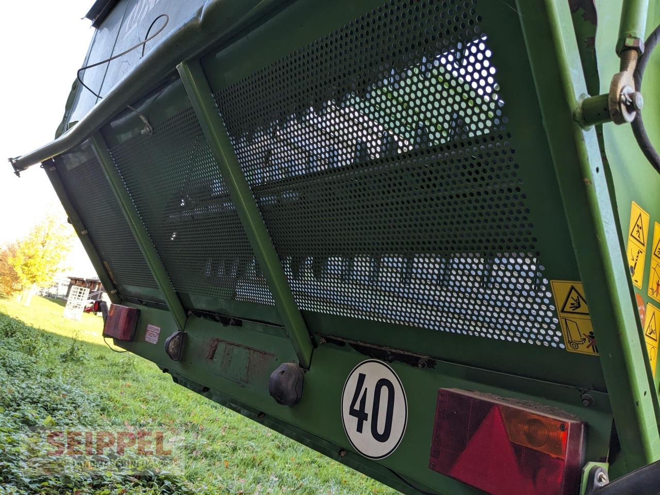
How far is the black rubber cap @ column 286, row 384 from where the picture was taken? Around 1.38 m
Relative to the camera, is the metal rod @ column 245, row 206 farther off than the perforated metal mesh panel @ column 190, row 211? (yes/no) No
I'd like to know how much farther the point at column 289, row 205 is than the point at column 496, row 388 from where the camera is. Around 0.24 m
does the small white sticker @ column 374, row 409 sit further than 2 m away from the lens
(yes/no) No
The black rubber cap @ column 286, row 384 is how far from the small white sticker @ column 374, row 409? Around 0.22 m
